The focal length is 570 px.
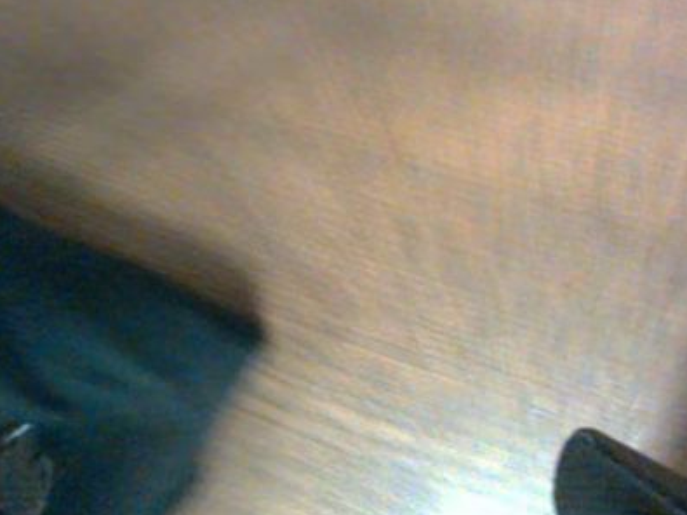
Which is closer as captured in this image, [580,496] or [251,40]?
[580,496]

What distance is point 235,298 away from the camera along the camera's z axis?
21.3 centimetres

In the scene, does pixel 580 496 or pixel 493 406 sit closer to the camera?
pixel 580 496

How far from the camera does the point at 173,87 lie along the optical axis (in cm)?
21.6

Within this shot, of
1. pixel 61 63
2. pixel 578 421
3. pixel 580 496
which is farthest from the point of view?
pixel 61 63

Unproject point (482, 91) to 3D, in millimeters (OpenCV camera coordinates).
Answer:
(49, -59, 203)

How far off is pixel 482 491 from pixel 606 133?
13.1 cm

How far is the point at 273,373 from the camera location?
211mm

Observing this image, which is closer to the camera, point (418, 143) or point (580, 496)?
point (580, 496)

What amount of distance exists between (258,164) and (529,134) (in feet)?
0.321

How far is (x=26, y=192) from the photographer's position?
0.224 meters

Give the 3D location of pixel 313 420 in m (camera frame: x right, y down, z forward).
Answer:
(-0.011, 0.060, 0.209)

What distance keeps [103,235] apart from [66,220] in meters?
0.018

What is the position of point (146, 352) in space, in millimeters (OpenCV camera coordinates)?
(-75, 36, 211)

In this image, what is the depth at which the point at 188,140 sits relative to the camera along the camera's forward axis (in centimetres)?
21.6

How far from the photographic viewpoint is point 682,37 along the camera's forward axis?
195 mm

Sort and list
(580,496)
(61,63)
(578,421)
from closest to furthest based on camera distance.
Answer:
(580,496)
(578,421)
(61,63)

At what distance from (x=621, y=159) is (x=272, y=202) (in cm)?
12.2

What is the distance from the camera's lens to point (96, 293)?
213mm

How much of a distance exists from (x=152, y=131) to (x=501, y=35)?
0.443 ft

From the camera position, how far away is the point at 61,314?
0.212 metres

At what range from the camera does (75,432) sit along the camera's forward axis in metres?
0.216

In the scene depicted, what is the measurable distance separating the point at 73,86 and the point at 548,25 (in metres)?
0.183
